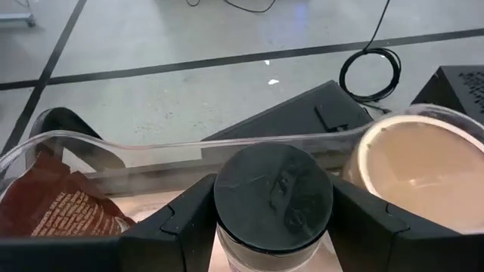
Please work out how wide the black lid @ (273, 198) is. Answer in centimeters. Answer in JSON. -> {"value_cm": 4.2}
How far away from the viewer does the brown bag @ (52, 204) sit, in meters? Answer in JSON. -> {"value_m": 0.103}
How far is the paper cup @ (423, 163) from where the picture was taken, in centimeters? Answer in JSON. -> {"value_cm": 9.9}
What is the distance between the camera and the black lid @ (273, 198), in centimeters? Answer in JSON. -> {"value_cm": 8.9}
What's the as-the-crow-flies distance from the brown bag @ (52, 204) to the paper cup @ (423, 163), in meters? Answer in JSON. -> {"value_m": 0.156}
